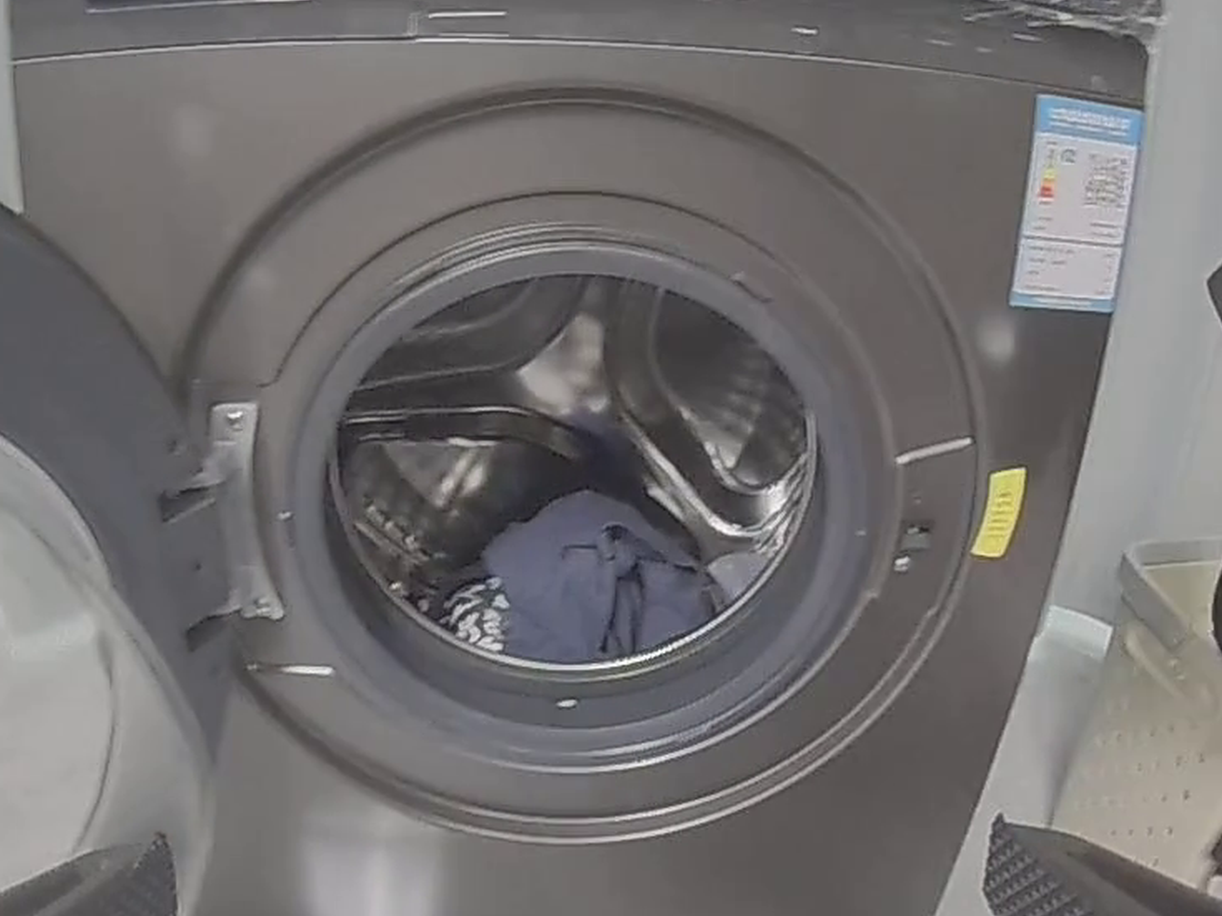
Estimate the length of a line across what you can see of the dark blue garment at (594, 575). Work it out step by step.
Real size: about 15.0 cm
Edges: (506, 593), (690, 556)
Apparent size = sqrt((690 - 506)^2 + (593 - 556)^2) = 188 px
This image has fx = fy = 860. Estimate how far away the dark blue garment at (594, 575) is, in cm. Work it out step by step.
Depth = focal length * real size / apparent size = 860 * 15.0 / 188 = 68.6 cm
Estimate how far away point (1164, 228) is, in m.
0.984
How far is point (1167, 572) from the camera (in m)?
0.716
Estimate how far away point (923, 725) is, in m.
0.517
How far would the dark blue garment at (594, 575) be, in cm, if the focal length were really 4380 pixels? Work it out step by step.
Depth = focal length * real size / apparent size = 4380 * 15.0 / 188 = 349.5 cm
